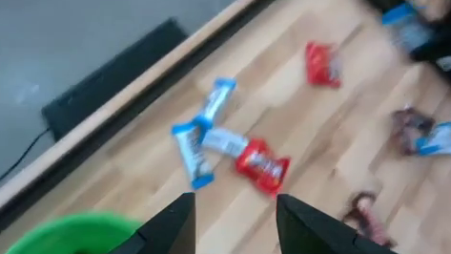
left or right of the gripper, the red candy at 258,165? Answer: right
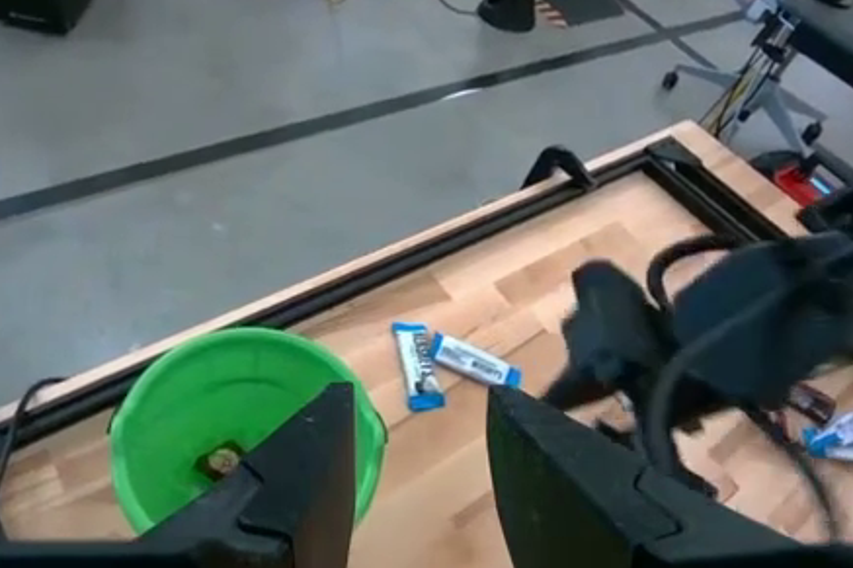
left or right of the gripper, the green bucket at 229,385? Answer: left
